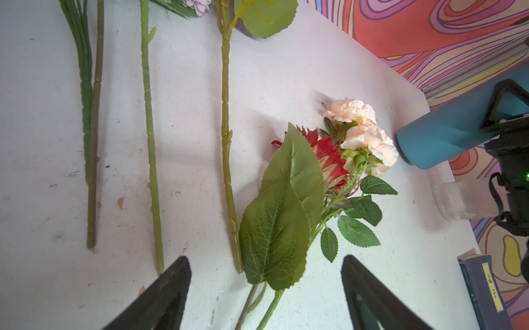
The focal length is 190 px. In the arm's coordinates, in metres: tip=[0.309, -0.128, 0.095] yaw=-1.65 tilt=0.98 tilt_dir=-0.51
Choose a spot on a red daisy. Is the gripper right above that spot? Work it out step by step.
Red daisy: at (329, 160)
Going straight down, the gripper lands at: (213, 258)
Gap right in the image ~ 0.081 m
Gap up in the image ~ 0.079 m
Image right, in the arm's axes = (cos(yaw), sin(yaw)) = (cos(-1.65), sin(-1.65)) = (-0.079, -0.997)
Image up, in the arm's axes = (-sin(yaw), cos(yaw)) = (0.997, -0.079)
Move = gap right * image right + gap up * image up = 0.081 * (-0.079, -0.997) + 0.079 * (0.997, -0.079) = (0.072, -0.087) m
Goal = tip + move = (0.309, -0.128) + (0.072, -0.087) = (0.381, -0.215) m
Distance to move = sqrt(0.072**2 + (-0.087)**2) = 0.113 m
Lined up (within 0.02 m)? 0.113 >= 0.02, so no
